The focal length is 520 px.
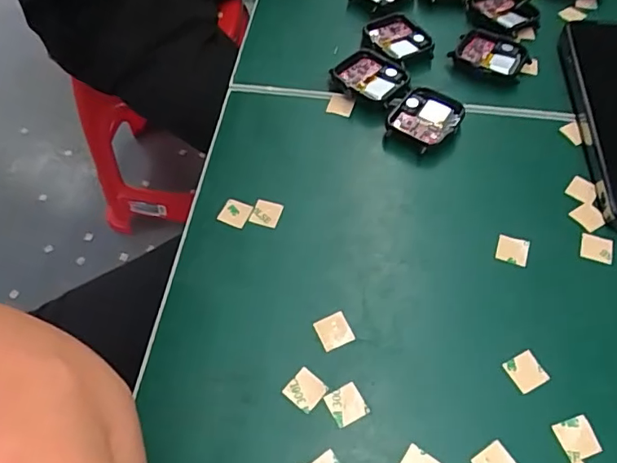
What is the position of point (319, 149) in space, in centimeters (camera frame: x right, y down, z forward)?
(0.7, -5.0, 31.4)

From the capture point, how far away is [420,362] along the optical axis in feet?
0.790

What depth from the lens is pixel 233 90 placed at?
0.345 metres

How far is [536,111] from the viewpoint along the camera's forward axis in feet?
1.074

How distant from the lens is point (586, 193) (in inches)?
11.47

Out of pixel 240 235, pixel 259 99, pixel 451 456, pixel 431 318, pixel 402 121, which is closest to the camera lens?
pixel 451 456

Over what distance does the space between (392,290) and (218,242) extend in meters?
0.096

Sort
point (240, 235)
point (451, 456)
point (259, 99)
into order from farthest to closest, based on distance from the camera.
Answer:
point (259, 99)
point (240, 235)
point (451, 456)

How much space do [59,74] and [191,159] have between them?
777 millimetres

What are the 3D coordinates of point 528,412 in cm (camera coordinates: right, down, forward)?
(9.6, 7.9, 22.8)

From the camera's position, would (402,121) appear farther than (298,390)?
Yes

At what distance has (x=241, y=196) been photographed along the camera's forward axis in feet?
0.953

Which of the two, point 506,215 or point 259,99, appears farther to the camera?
point 259,99

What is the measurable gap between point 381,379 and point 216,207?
0.418 ft

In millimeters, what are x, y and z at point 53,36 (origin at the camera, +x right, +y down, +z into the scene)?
(-335, -256, 682)

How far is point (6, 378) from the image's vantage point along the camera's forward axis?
110mm

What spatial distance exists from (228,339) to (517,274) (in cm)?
15.0

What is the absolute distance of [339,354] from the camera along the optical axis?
0.794ft

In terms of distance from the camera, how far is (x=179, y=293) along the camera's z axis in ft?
0.861

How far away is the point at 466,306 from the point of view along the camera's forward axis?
25.6 centimetres

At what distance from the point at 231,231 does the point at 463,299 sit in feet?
0.414

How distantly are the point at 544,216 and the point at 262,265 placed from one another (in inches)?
6.23

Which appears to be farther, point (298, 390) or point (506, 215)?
point (506, 215)
